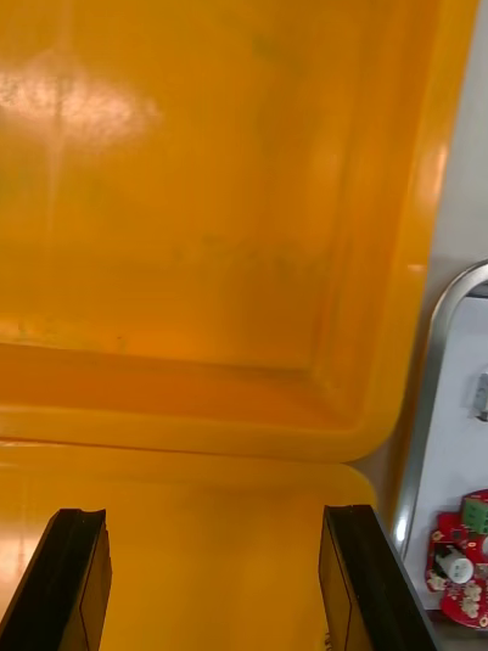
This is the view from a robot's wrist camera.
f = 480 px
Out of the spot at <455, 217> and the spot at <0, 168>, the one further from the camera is the spot at <455, 217>.
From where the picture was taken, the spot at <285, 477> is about 0.217 m away.
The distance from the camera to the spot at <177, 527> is 0.289 m.
